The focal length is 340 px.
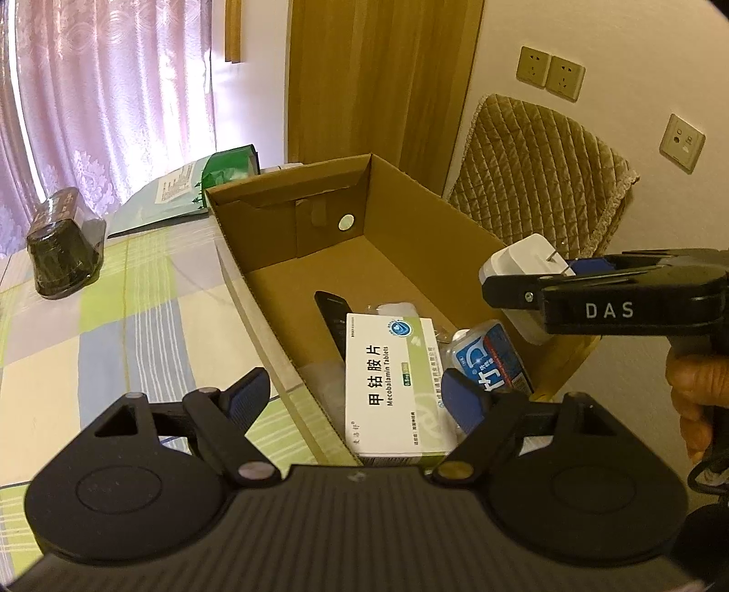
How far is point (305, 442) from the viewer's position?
0.895 feet

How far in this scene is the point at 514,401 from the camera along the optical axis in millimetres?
89

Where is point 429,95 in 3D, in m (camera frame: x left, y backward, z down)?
(-0.178, -0.718, -0.477)

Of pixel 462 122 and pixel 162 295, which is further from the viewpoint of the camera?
pixel 462 122

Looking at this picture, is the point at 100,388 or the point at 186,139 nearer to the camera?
the point at 100,388

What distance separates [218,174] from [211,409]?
0.476 metres

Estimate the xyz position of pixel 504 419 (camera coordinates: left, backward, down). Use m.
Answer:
(-0.039, -0.079, 0.034)

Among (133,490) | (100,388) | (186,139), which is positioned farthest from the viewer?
(186,139)

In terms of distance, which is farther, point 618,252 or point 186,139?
point 186,139

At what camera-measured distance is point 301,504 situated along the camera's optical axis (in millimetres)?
51

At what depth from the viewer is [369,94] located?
636 mm

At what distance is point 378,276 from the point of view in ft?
1.417

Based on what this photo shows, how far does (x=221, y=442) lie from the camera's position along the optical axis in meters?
0.068

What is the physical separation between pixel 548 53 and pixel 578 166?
281 mm

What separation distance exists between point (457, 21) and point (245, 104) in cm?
59.4

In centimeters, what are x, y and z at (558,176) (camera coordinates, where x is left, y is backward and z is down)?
(-41.9, -58.9, -23.8)

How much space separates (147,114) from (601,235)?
4.908 ft

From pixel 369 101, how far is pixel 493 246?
1.708ft

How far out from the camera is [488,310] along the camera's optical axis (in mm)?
325

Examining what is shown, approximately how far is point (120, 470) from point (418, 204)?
14.16 inches

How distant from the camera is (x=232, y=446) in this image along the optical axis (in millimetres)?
67

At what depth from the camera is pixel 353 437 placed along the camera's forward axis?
188 millimetres

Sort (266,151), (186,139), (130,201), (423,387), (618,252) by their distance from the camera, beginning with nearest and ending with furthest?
1. (423,387)
2. (130,201)
3. (618,252)
4. (266,151)
5. (186,139)
